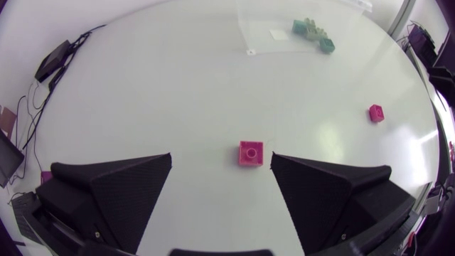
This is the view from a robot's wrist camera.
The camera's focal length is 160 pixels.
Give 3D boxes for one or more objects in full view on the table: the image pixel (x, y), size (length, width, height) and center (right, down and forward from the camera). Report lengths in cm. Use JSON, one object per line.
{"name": "pink plastic block", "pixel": [250, 153], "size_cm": [3.3, 3.2, 2.2], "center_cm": [3.1, 3.8, 22.1]}

